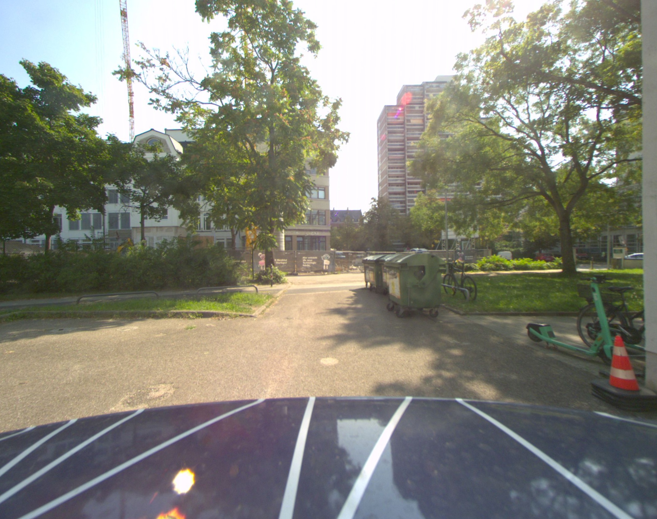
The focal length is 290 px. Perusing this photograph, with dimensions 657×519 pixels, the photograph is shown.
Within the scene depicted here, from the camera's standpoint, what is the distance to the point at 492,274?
1807 cm

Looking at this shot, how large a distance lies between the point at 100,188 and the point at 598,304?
55.7 ft

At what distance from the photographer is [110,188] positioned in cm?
1260

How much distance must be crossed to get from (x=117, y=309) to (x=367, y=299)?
291 inches

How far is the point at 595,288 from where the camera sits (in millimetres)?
3910

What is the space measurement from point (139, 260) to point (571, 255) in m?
20.9

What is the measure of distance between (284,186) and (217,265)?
16.4ft

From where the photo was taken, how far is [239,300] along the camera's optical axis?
863 centimetres

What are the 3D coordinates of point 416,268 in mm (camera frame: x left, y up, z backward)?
(-1858, -194, -6234)

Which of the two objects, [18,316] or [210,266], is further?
[210,266]

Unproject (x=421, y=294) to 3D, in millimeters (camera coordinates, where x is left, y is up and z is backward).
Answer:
(-1981, -743, -6297)

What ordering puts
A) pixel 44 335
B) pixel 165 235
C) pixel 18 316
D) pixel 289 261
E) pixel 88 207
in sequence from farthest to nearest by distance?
1. pixel 165 235
2. pixel 289 261
3. pixel 88 207
4. pixel 18 316
5. pixel 44 335

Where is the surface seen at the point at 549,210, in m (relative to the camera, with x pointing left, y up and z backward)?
(-13.89, 3.09, -18.78)

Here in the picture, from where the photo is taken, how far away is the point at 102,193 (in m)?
12.5

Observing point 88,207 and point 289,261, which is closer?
point 88,207

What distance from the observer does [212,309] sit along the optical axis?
23.8 ft

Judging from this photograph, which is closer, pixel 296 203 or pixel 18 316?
pixel 18 316

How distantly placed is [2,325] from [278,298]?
6.92m

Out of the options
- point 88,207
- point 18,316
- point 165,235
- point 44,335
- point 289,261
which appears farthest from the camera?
point 165,235

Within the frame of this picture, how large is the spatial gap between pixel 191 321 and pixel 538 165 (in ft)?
56.0

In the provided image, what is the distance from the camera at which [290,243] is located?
149ft

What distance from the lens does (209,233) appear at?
45.1 meters

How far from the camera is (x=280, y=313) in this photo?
783cm
